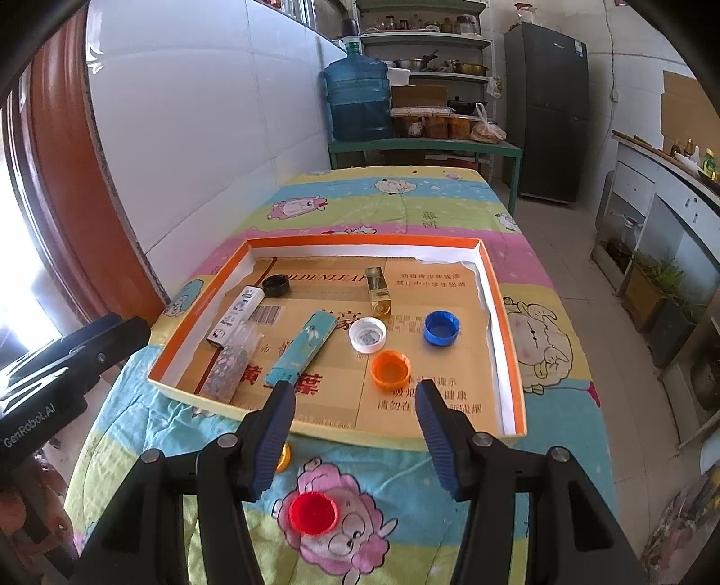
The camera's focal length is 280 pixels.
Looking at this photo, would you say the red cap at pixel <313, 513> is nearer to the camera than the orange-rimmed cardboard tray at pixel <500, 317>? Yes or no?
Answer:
Yes.
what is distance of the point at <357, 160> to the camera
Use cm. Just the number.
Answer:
149.6
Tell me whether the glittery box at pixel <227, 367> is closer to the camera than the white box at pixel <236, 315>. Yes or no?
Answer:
Yes.
